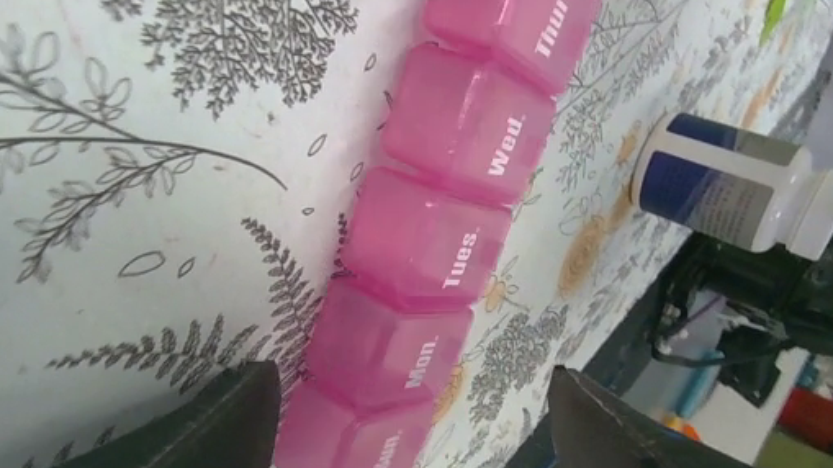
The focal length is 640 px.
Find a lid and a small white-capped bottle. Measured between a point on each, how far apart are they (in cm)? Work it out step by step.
Lid: at (809, 239), depth ≈ 27.5 cm
Small white-capped bottle: at (747, 189), depth ≈ 27.6 cm
Difference across the image ≈ 3.4 cm
Depth difference = 27.6 - 27.5 = 0.1 cm
Distance = √(difference across the image² + depth difference²) = √(3.4² + 0.1²) = 3.4 cm
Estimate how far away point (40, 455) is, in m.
0.113
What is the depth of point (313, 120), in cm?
13.1
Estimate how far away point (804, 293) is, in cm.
47.0
